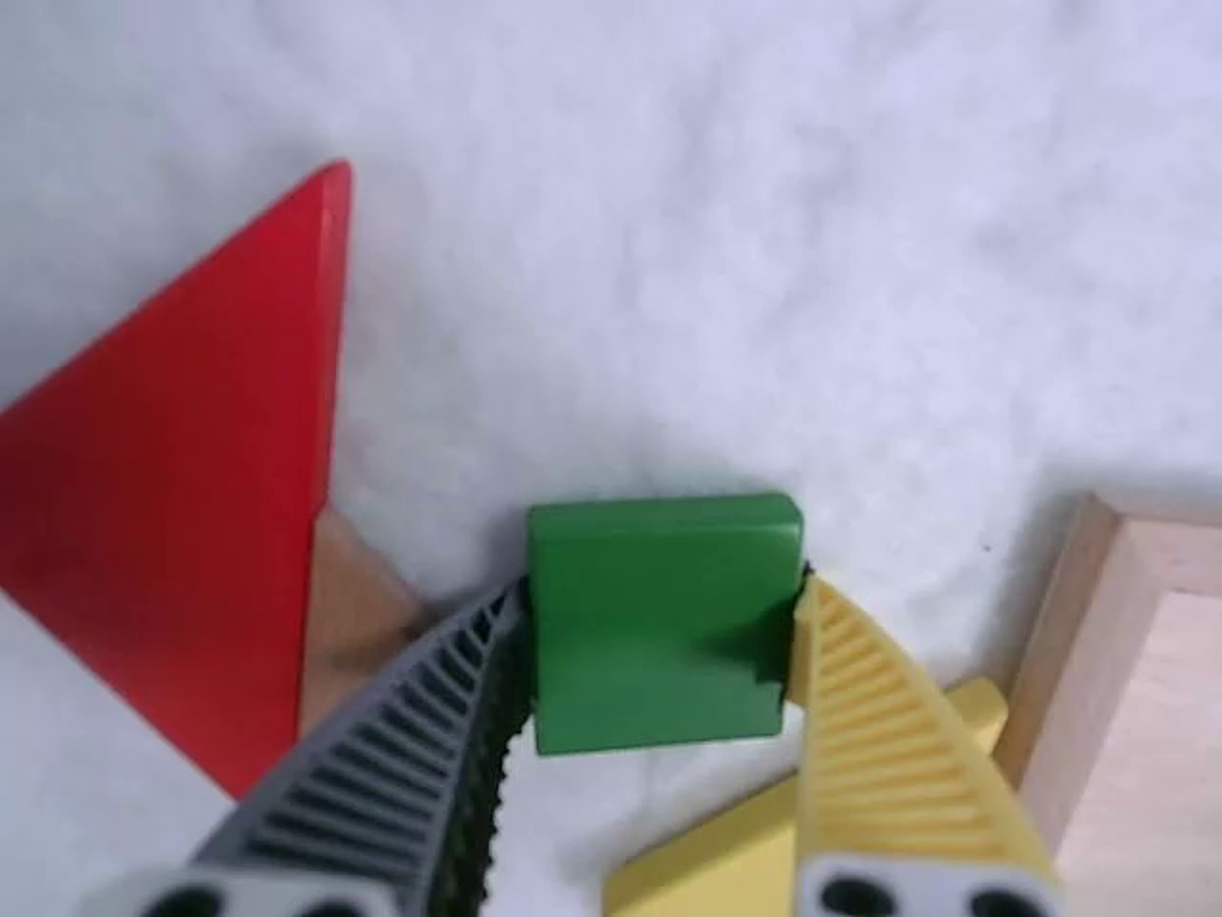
Measured across, the green square at x=659, y=597 comes to 3.2 cm.
The 3D distance between the red triangle at x=163, y=467 and the green square at x=659, y=597 comes to 6.1 cm.
The camera is separated from the green square at x=659, y=597 by 10.7 cm.
